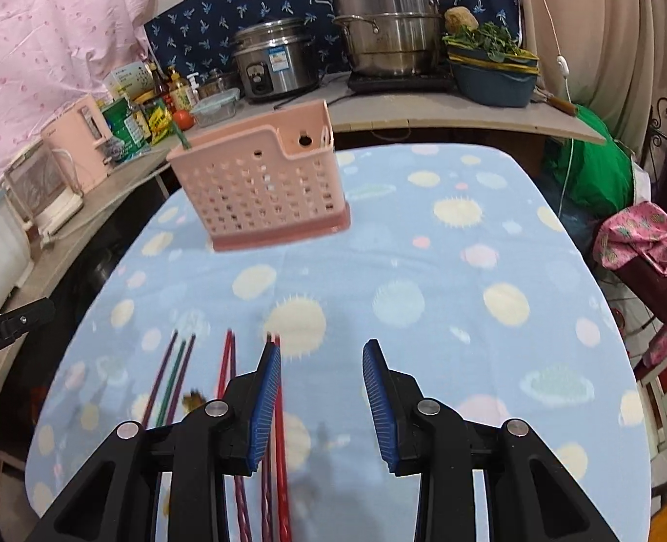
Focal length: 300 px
Relative to the spot at pixel (285,278), the spot at pixel (372,70) is further back by 335 mm.
From the lens, the red chopsticks seen at (278,461) is about 189 mm away.
The camera sees the spot at pixel (272,200) at a depth of 328 mm.
The segment joining the spot at pixel (372,70) and the red chopsticks seen at (278,461) has a length of 822 mm.
From where the picture was taken, the spot at pixel (430,57) is about 615 mm away.
Along the optical axis, the spot at pixel (110,65) is offset behind the spot at pixel (161,346) by 430 mm.
Relative to the camera, the spot at pixel (342,170) sits at a depth of 471 mm.
Taking depth into account, the spot at pixel (285,278) and the spot at pixel (272,200) are 89 mm apart.
